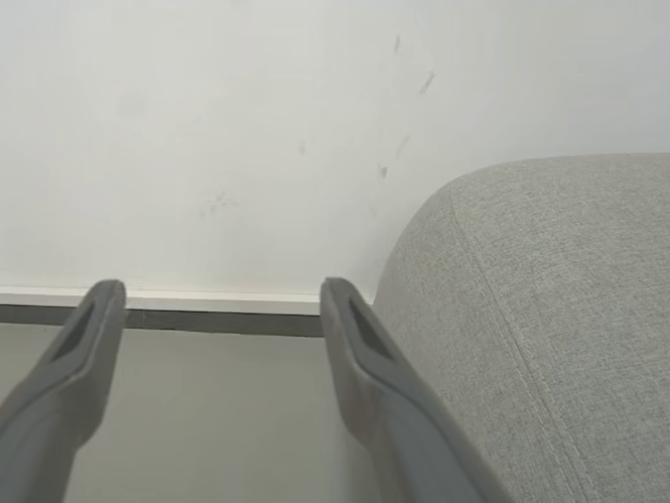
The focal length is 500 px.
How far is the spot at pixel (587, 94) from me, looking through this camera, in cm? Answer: The spot at pixel (587, 94) has a depth from the camera of 51.2 cm.
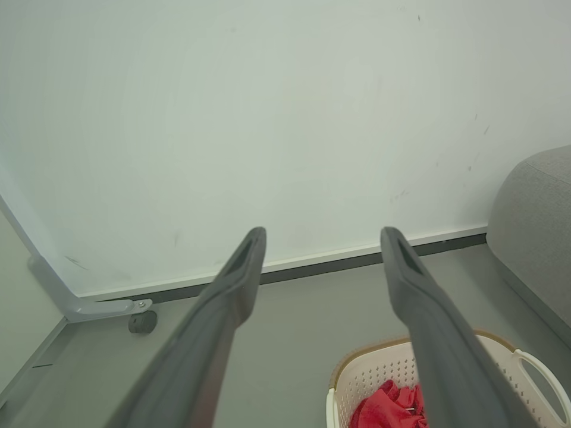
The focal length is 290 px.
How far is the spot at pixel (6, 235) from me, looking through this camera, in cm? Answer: The spot at pixel (6, 235) has a depth from the camera of 61.8 cm.
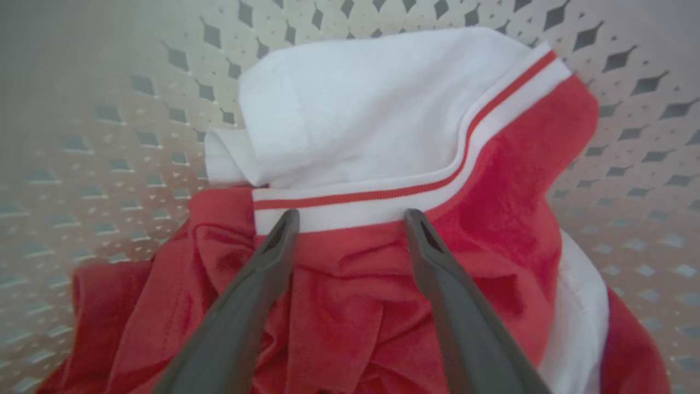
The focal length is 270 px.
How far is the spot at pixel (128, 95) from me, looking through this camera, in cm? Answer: The spot at pixel (128, 95) has a depth from the camera of 7.3 cm.
